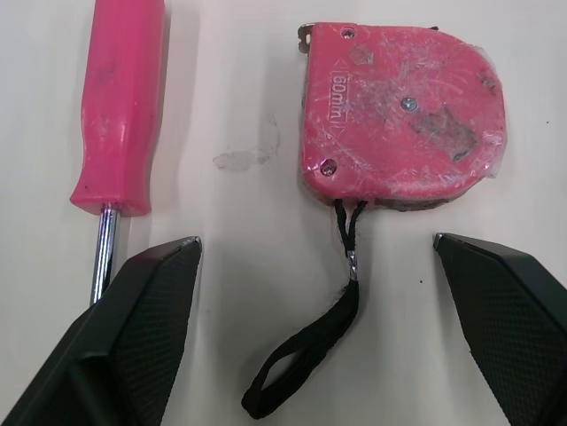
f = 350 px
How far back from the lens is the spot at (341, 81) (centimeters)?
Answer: Roughly 10.3 centimeters
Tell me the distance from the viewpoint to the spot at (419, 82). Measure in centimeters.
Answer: Roughly 10.2 centimeters
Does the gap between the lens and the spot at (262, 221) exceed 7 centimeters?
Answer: Yes
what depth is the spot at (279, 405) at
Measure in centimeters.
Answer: Roughly 9.2 centimeters
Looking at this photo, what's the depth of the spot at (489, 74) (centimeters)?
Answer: Roughly 10.4 centimeters
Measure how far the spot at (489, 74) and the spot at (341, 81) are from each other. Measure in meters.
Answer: Roughly 0.045 meters
